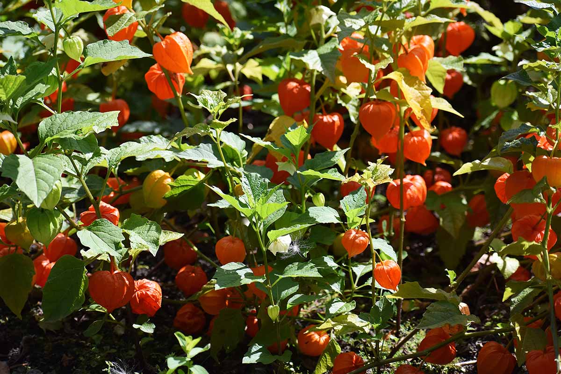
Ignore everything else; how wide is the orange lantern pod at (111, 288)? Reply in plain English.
Just about 5.0 cm.
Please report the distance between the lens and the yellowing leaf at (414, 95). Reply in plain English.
Approximately 103.3 cm.
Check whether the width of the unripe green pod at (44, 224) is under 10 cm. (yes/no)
yes
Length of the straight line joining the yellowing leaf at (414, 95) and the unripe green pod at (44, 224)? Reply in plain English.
About 43.0 cm.
